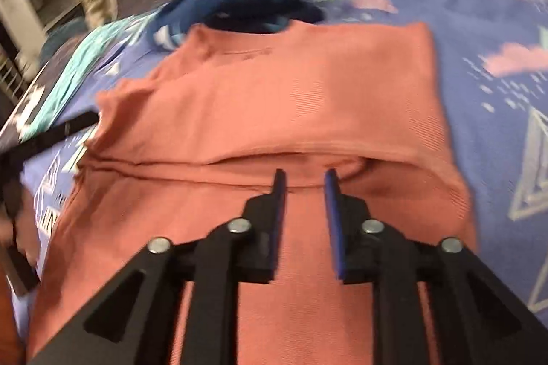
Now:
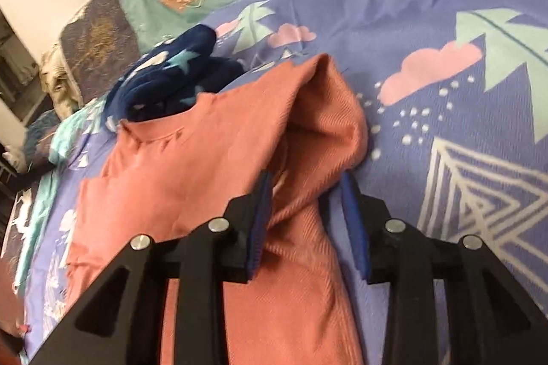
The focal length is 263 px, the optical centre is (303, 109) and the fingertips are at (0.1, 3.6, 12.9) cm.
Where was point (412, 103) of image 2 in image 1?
[512, 79]
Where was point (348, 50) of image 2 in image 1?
[447, 25]
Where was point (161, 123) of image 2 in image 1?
[243, 38]
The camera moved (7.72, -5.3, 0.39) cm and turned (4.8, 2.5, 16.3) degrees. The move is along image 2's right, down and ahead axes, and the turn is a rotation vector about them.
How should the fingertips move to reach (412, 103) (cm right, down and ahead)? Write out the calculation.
Match in image 1: (512, 79)
Lens distortion: too large to triangulate
Estimated depth ≈ 16.9 cm
Right of the camera ≈ 7.4 cm
Down from the camera ≈ -0.4 cm
Offset = (right, down, depth) - fingertips = (7.4, -0.4, 16.9) - (0.1, 3.6, 12.9) = (7.3, -4.0, 4.0) cm
Would the fingertips close on that exact spot? no
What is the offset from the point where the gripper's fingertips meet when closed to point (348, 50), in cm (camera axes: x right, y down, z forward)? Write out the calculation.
Match in image 1: (447, 25)
Lens distortion: too large to triangulate
Estimated depth ≈ 25.2 cm
Right of the camera ≈ 4.4 cm
Down from the camera ≈ -5.8 cm
Offset = (right, down, depth) - fingertips = (4.4, -5.8, 25.2) - (0.1, 3.6, 12.9) = (4.3, -9.4, 12.3) cm
Would the fingertips close on that exact spot? no
